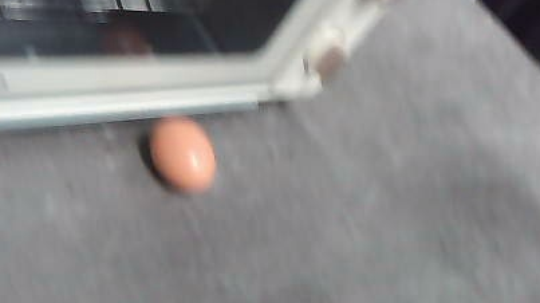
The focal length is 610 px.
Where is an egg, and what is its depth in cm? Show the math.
Pixel: (180, 146)
Edges: (183, 117), (183, 191)
Size in the image = 191 - 117 = 74 px
Real size: about 5.5 cm
Depth = focal length * real size / size in the image = 610 * 5.5 / 74 = 45.3 cm
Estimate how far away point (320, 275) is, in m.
0.468
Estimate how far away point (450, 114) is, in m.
0.723
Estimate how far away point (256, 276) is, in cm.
43.8
